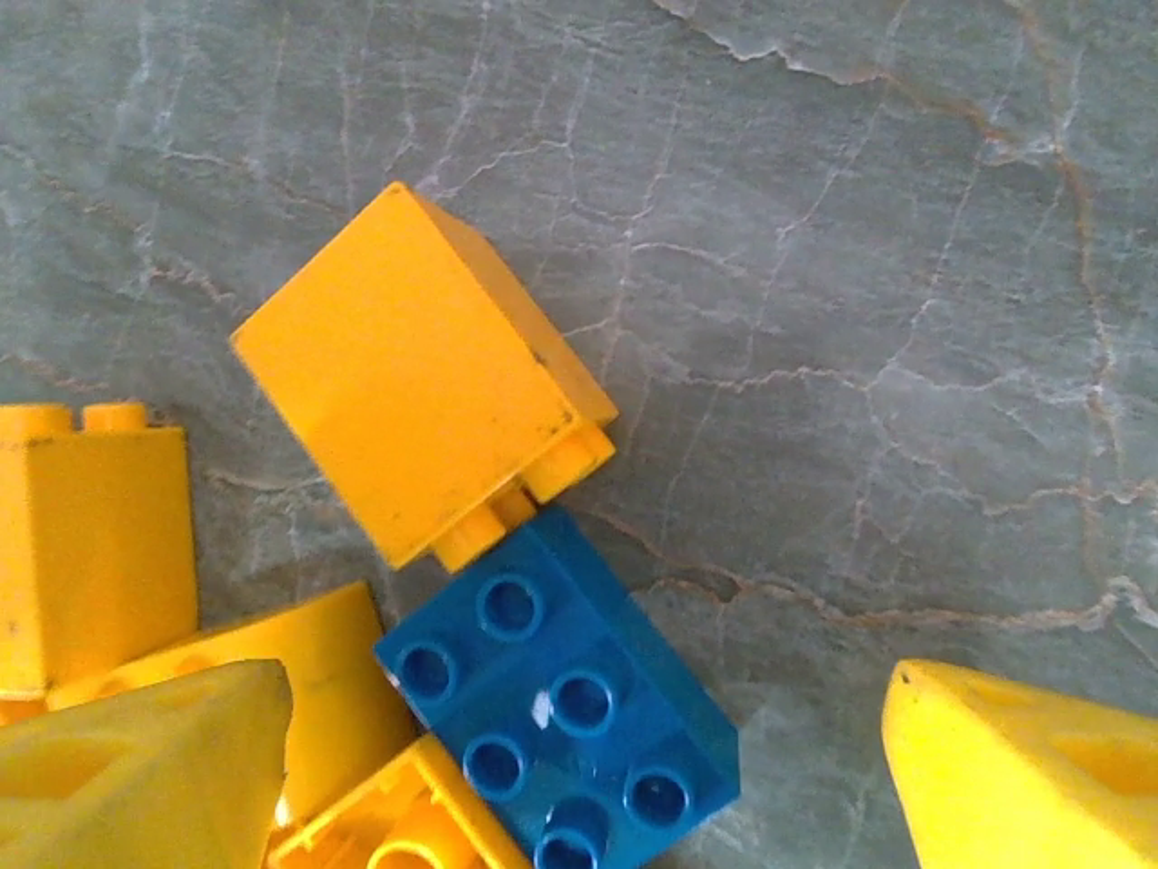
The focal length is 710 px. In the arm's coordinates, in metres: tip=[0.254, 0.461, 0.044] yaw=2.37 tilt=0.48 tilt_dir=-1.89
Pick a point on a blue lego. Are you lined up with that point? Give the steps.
Blue lego: at (545, 679)
Going straight down, the gripper lands at: (591, 690)
Gap right in the picture ≈ -0.007 m
Gap up in the picture ≈ 0.000 m
Picture right, in the arm's axes = (cos(yaw), sin(yaw)) = (cos(2.37), sin(2.37)) = (-0.717, 0.697)
Picture up, in the arm's axes = (-sin(yaw), cos(yaw)) = (-0.697, -0.717)
Move = gap right × picture right + gap up × picture up = -0.007 × (-0.717, 0.697) + 0.000 × (-0.697, -0.717) = (0.005, -0.005) m
New position = tip + move = (0.254, 0.461) + (0.005, -0.005) = (0.259, 0.456) m
Length of the move = √(0.005² + (-0.005)²) = 0.007 m
Lined up (within 0.02 m)? 0.007 < 0.02, so yes
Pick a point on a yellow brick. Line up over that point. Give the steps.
Yellow brick: at (408, 357)
Going straight down, the gripper lands at: (591, 690)
Gap right in the picture ≈ -0.021 m
Gap up in the picture ≈ 0.045 m
Picture right, in the arm's axes = (cos(yaw), sin(yaw)) = (cos(2.37), sin(2.37)) = (-0.717, 0.697)
Picture up, in the arm's axes = (-sin(yaw), cos(yaw)) = (-0.697, -0.717)
Move = gap right × picture right + gap up × picture up = -0.021 × (-0.717, 0.697) + 0.045 × (-0.697, -0.717) = (-0.016, -0.047) m
New position = tip + move = (0.254, 0.461) + (-0.016, -0.047) = (0.238, 0.414) m
Length of the move = √((-0.016)² + (-0.047)²) = 0.050 m
Lined up to begin with (within 0.02 m)? 0.050 ≥ 0.02, so no
